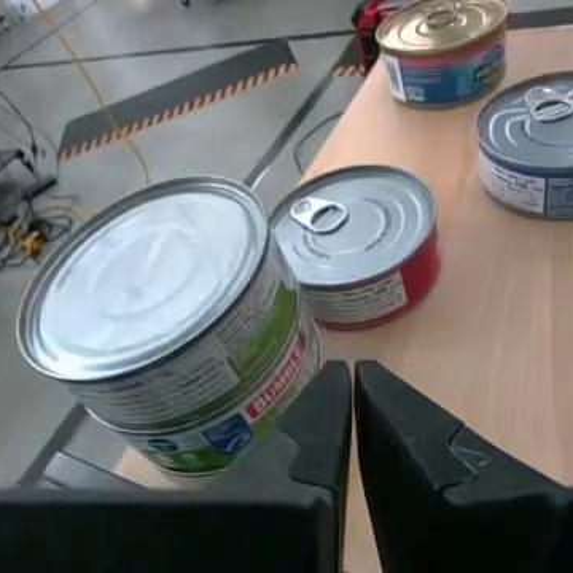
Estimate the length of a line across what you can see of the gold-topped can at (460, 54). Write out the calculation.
Real size: about 7.6 cm
Opposite edges: (382, 54), (503, 54)
Apparent size = 503 - 382 = 121 px
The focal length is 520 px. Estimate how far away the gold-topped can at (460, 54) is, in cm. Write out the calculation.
Depth = focal length * real size / apparent size = 520 * 7.6 / 121 = 32.7 cm
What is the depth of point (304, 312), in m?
0.178
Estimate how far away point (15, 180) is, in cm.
274.9
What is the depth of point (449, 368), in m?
0.214
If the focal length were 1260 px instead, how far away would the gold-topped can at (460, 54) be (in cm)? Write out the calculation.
Depth = focal length * real size / apparent size = 1260 * 7.6 / 121 = 79.1 cm
